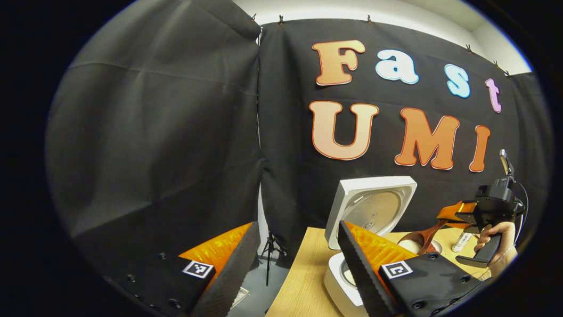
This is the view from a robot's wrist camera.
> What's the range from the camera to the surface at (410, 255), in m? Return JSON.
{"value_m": 0.067}
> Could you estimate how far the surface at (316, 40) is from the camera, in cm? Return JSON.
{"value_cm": 71.6}
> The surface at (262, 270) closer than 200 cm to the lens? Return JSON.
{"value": true}
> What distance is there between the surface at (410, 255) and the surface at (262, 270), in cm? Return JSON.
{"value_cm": 136.8}
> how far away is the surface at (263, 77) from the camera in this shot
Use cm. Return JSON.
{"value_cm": 84.0}
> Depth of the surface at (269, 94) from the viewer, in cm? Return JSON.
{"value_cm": 85.6}
